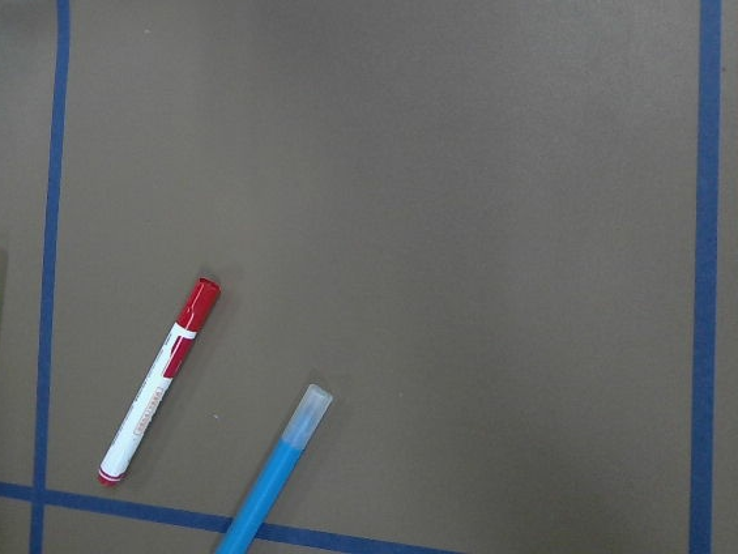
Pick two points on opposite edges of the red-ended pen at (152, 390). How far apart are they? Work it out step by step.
True size ≈ 14.4 cm
Edge pixels: (104, 483), (210, 281)
Size in pixels = sqrt((210 - 104)^2 + (483 - 281)^2) = 228 px
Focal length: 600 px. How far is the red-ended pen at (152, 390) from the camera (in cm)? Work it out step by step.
Depth = focal length * true size / size in pixels = 600 * 14.4 / 228 = 37.9 cm
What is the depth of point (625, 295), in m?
0.32
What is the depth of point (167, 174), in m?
0.39
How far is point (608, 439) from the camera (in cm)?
31.8
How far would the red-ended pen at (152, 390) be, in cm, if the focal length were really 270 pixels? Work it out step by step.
Depth = focal length * true size / size in pixels = 270 * 14.4 / 228 = 17.1 cm
